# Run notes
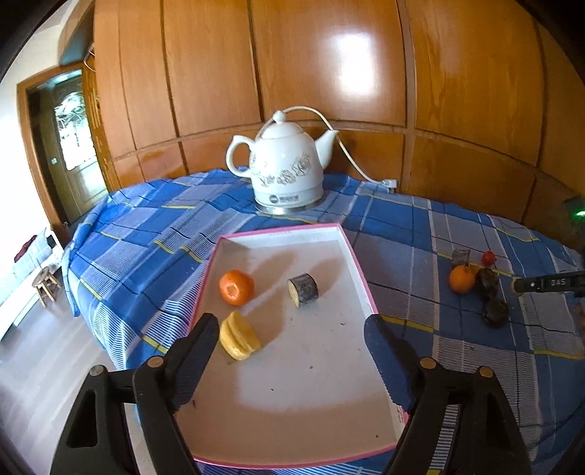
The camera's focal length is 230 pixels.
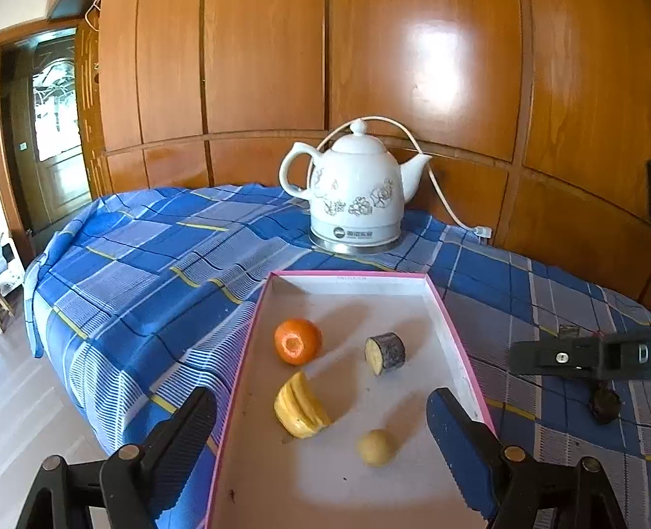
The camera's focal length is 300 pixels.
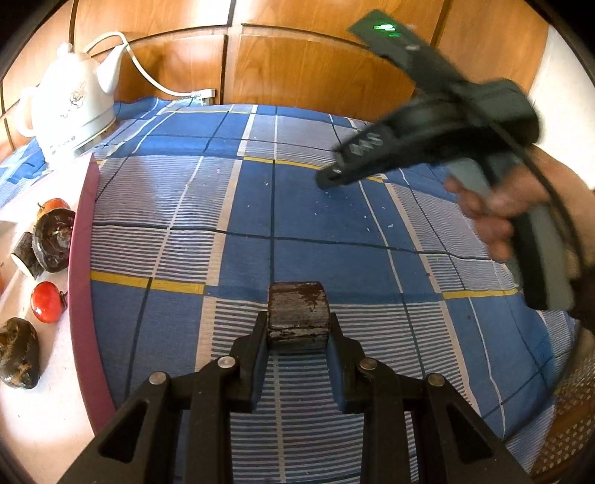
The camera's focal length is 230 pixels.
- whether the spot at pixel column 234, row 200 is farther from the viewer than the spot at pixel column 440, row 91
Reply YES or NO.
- YES
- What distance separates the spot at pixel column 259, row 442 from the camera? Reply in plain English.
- It's 3.2 in away.
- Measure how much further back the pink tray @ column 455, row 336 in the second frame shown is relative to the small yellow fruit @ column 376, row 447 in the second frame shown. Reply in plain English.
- My estimate is 3.3 in.
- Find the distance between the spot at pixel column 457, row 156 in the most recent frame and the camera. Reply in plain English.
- 3.1 in or so.
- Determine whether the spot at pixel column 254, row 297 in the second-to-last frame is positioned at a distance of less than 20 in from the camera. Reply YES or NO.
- YES
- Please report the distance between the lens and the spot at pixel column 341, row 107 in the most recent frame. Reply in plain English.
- Estimated at 15.2 in.
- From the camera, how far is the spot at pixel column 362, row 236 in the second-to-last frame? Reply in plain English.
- Estimated at 17.4 in.
